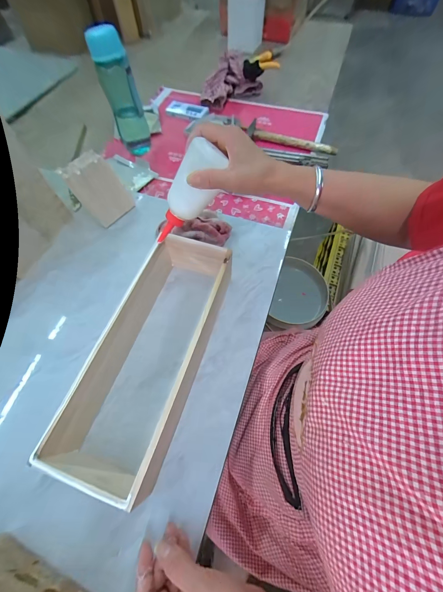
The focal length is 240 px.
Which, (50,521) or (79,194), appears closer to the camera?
(50,521)

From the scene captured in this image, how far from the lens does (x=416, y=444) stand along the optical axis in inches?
5.56

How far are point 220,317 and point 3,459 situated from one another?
1.187 feet

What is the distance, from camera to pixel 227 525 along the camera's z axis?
0.375 m

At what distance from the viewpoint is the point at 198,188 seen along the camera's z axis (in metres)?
0.324

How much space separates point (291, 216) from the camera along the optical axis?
0.544 meters

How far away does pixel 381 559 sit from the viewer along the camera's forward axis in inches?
5.21

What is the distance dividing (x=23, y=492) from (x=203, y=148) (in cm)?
49.5

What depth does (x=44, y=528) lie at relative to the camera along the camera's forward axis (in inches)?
11.76

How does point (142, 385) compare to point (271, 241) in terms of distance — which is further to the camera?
point (271, 241)

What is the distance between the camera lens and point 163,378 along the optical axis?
0.381 m

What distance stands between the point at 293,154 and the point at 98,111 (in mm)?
626

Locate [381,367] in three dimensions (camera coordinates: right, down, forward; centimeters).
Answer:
(11.3, 5.0, 17.2)

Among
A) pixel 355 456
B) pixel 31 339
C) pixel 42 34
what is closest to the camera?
pixel 355 456

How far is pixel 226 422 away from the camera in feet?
1.154

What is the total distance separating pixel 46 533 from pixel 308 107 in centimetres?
113.4

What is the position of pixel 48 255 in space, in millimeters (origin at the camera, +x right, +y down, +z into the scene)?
(-358, -84, 504)

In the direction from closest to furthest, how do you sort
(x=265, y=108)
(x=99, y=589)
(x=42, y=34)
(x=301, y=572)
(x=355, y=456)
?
(x=355, y=456) → (x=99, y=589) → (x=301, y=572) → (x=265, y=108) → (x=42, y=34)

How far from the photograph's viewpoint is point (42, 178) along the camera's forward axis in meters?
0.462

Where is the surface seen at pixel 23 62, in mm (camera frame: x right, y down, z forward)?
(-680, -802, 840)

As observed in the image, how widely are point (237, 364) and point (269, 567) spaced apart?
27.0 centimetres

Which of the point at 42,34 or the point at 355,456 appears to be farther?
the point at 42,34

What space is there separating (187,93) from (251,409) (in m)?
0.978
